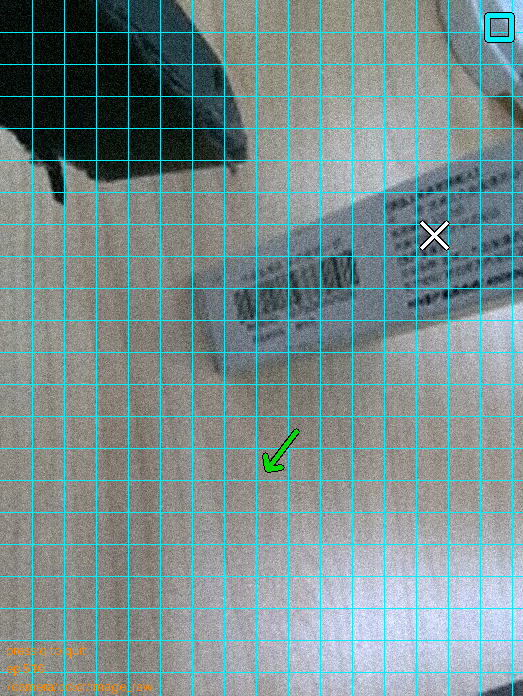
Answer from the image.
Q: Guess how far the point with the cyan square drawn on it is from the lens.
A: 37.1 centimetres
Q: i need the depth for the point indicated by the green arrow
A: 19.3 centimetres
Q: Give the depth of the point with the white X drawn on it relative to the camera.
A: 14.6 centimetres
